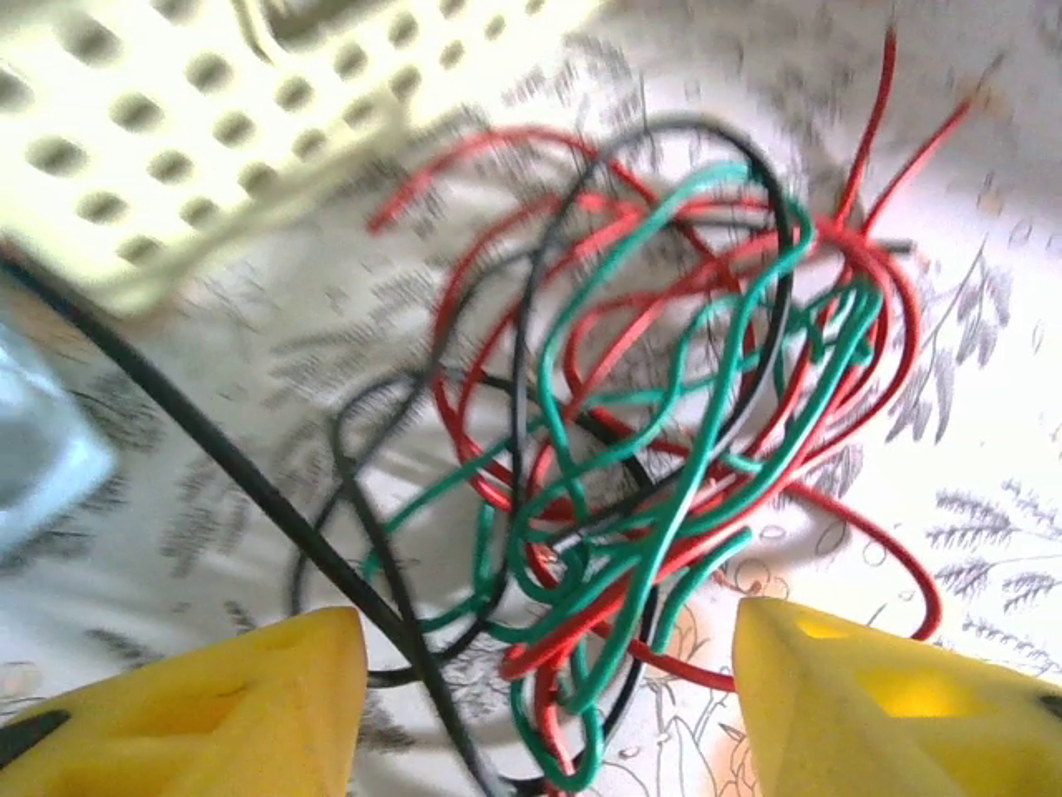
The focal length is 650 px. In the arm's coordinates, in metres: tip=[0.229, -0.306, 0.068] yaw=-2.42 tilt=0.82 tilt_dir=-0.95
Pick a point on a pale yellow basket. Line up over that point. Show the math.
Pale yellow basket: pixel (171, 125)
Going straight down, the gripper lands at: (533, 638)
Error right in the picture ≈ -0.069 m
Error up in the picture ≈ 0.088 m
Picture right, in the arm's axes = (cos(yaw), sin(yaw)) = (cos(-2.42), sin(-2.42)) = (-0.751, -0.661)
Picture up, in the arm's axes = (-sin(yaw), cos(yaw)) = (0.661, -0.751)
Move = error right * picture right + error up * picture up = -0.069 * (-0.751, -0.661) + 0.088 * (0.661, -0.751) = (0.110, -0.020) m
Target = tip + move = (0.229, -0.306) + (0.110, -0.020) = (0.339, -0.326) m
Length of the move = sqrt(0.110^2 + (-0.020)^2) = 0.112 m
Lined up before moving (within 0.02 m)? 0.112 >= 0.02, so no
